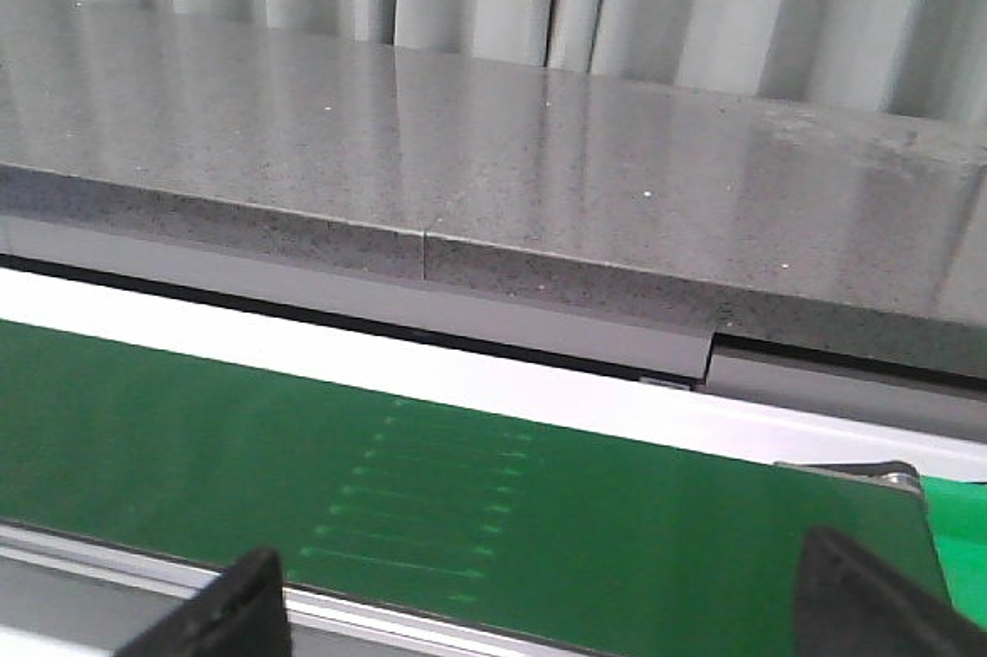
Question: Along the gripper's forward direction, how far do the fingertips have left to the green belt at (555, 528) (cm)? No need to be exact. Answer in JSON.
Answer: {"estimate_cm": 24}

